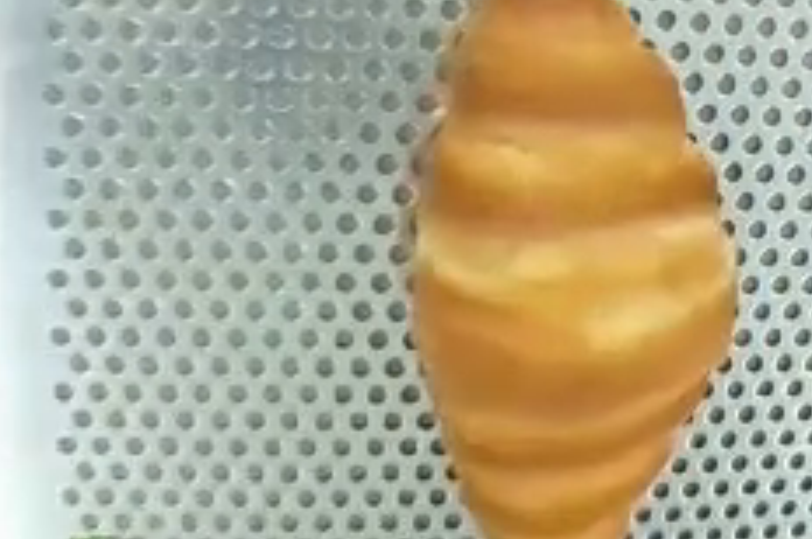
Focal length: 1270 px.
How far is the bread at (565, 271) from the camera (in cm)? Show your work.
Real span ≈ 6.5 cm
Edge pixels: (414, 271), (733, 271)
Span in pixels = 733 - 414 = 319 px
Depth = focal length × real span / span in pixels = 1270 × 6.5 / 319 = 25.9 cm
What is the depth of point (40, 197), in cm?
26.6
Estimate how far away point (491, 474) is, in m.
0.267
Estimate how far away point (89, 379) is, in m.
0.280
